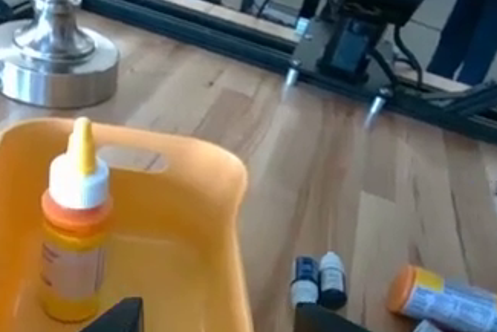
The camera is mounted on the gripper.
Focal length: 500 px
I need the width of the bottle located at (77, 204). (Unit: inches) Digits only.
1.2
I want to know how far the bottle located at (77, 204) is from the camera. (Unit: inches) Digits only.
9.0
